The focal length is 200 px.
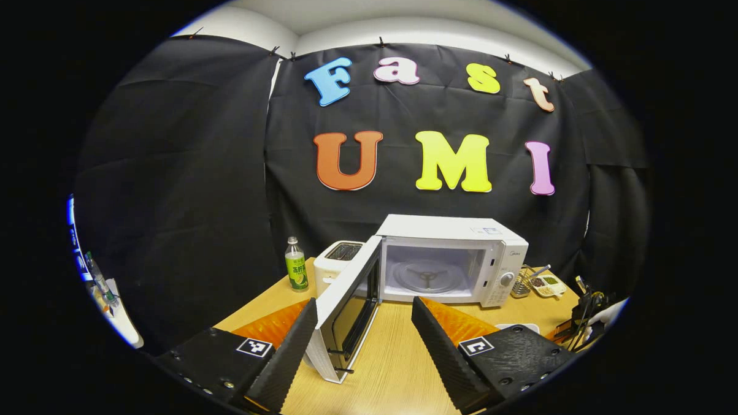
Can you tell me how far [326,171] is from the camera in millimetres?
799

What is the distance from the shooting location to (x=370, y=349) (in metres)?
0.310

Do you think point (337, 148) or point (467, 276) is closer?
point (467, 276)

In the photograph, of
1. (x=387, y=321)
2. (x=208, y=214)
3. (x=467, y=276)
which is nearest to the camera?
(x=387, y=321)

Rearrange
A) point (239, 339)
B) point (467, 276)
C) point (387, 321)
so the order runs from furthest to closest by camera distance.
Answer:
point (467, 276), point (387, 321), point (239, 339)

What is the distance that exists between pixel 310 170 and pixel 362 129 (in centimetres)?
30.0

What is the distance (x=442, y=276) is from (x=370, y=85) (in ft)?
3.043

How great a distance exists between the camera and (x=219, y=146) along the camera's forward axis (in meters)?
0.594

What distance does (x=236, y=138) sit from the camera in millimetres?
651

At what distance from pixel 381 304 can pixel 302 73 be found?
47.38 inches

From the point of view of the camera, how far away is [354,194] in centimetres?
79.9

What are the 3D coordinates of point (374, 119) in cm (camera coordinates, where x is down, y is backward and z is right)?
(-43.0, -76.3, 2.3)

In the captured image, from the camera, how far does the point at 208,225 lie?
58.9 cm

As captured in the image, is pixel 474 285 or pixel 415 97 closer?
pixel 474 285

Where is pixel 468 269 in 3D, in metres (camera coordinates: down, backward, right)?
(0.207, -0.504, 0.299)

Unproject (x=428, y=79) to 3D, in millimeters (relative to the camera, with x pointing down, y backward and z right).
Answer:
(-678, -701, 273)

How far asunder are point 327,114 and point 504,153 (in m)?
0.814

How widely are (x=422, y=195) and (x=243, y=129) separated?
0.844 m

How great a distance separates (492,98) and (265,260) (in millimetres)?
1408

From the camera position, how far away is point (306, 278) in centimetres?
55.4

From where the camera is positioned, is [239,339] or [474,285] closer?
[239,339]

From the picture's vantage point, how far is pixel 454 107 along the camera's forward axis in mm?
709

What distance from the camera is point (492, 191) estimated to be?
2.361 ft
